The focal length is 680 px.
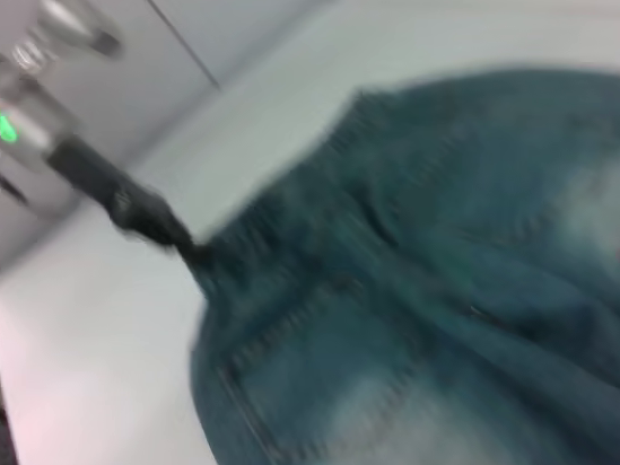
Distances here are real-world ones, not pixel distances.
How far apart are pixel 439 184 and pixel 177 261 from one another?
0.990 ft

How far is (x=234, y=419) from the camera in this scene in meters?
0.473

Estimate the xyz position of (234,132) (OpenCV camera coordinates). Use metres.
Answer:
(-0.095, -0.126, 0.862)

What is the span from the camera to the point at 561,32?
60.3cm

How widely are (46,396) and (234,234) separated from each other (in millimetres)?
233

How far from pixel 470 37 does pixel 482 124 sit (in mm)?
188

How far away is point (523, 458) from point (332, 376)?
146 millimetres

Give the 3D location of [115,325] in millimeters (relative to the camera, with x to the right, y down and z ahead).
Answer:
(-189, 91, 678)

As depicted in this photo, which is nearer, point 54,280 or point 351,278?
point 351,278

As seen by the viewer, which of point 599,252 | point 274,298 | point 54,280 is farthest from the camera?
point 54,280

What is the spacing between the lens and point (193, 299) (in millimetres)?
630

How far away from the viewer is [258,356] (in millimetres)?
506

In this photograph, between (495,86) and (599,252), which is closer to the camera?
(599,252)

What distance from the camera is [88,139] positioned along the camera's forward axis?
941 millimetres

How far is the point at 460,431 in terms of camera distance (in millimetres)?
369

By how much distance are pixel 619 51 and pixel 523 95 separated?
8.0 cm

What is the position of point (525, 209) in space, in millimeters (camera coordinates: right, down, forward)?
(144, -15, 452)

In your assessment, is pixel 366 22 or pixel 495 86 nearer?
pixel 495 86

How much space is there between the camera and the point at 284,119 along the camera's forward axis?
0.806 meters

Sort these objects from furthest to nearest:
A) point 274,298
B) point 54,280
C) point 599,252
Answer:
point 54,280
point 274,298
point 599,252

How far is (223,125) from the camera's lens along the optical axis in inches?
35.44

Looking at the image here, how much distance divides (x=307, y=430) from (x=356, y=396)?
0.122ft

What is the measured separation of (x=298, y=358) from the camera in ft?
1.575
